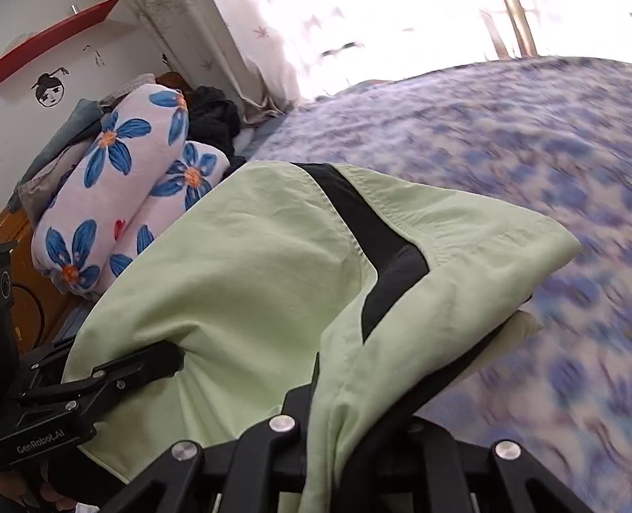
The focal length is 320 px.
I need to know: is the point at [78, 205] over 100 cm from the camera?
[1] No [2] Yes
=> [1] No
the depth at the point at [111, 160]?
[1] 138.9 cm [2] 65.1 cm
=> [2] 65.1 cm
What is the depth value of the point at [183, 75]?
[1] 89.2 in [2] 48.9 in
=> [2] 48.9 in
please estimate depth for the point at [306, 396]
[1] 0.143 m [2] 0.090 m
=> [2] 0.090 m
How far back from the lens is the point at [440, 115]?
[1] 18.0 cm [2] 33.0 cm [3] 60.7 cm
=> [3] 60.7 cm
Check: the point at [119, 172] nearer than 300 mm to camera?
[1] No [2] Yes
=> [1] No
